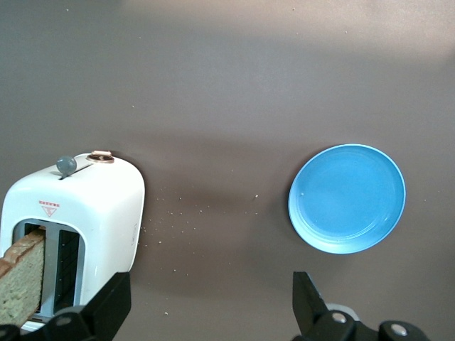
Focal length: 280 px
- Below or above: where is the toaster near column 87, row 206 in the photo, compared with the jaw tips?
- Above
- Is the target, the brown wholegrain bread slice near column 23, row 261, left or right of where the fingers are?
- Left
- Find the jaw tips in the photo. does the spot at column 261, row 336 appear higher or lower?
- Lower
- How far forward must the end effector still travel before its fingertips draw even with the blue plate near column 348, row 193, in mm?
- Around 321 mm
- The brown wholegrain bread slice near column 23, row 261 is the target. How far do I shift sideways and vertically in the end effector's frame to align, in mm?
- Left by 224 mm and down by 50 mm
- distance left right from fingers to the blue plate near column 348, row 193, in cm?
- Right by 21.9 cm
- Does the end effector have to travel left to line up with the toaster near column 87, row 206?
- Yes
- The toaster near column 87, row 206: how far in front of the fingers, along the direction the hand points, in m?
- Around 0.161 m
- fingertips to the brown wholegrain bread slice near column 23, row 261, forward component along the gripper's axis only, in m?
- Around 0.141 m
